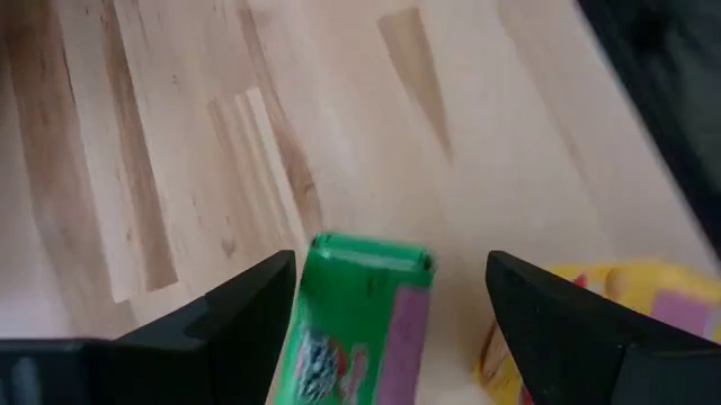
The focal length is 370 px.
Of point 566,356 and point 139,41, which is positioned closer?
point 566,356

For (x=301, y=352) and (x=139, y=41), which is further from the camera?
(x=139, y=41)

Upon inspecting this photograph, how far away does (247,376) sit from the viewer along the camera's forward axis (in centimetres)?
7.3

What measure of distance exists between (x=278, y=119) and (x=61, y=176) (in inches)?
6.35

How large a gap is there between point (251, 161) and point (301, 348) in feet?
0.60

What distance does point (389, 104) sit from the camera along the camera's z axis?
258mm

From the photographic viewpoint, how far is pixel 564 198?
0.24m

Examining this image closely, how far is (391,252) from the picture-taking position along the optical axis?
0.352ft

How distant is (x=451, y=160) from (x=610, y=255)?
11.8cm

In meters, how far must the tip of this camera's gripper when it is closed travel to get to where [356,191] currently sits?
0.14

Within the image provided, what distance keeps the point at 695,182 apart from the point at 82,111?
43.2 cm

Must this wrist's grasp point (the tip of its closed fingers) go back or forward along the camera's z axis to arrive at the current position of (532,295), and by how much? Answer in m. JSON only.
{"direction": "back", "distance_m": 0.027}

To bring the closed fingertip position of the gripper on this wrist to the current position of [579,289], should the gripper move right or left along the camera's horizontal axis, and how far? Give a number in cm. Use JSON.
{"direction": "right", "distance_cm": 3.9}

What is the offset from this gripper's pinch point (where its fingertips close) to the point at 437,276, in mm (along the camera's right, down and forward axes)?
(38, 27, 125)

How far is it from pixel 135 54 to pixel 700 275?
1.376 feet

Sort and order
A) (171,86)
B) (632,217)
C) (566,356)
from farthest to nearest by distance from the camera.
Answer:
(171,86)
(632,217)
(566,356)

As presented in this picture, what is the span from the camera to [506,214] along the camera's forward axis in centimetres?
24.0

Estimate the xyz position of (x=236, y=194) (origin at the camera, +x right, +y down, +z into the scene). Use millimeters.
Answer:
(-87, -8, 251)

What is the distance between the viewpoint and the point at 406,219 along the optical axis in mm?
242

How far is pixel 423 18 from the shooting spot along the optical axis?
269 mm

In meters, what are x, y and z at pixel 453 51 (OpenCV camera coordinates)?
(0.066, -0.112, 0.263)

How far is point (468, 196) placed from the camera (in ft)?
0.80

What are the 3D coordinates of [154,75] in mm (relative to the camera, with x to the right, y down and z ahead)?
(-155, -97, 270)

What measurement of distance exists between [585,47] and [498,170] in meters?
0.11

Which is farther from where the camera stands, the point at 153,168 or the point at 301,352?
the point at 153,168

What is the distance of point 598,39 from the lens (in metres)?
0.26

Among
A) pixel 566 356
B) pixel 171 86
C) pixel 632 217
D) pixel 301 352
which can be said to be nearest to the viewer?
pixel 566 356
